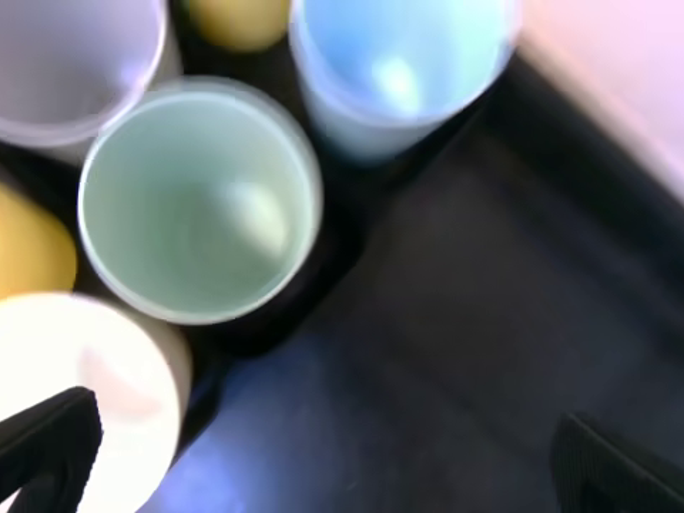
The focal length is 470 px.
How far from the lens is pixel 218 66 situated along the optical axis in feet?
0.81

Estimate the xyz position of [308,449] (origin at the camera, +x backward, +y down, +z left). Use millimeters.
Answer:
(-237, 99, 17)

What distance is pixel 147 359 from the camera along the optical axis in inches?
5.76

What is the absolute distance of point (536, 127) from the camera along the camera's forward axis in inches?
9.56

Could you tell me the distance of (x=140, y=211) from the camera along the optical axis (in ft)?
0.61

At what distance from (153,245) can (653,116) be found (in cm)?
26.3

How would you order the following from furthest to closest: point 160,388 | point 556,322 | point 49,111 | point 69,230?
point 556,322 > point 69,230 > point 49,111 > point 160,388

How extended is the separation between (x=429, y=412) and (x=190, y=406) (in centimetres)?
12.3

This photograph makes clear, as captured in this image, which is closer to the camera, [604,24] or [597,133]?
[597,133]

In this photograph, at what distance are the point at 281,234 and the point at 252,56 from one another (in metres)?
0.10

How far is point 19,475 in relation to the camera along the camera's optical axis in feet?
0.23

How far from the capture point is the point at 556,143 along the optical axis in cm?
24.3

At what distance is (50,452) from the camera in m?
0.08

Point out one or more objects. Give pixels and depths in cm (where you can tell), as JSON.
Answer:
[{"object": "green cup", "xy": [200, 201], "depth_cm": 23.6}, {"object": "blue cup", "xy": [398, 59]}]

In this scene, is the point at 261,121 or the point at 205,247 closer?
the point at 261,121

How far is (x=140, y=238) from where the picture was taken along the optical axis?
18.7 centimetres

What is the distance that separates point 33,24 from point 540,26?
0.790 feet

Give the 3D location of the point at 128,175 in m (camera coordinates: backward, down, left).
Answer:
(-0.166, -0.029, 0.077)
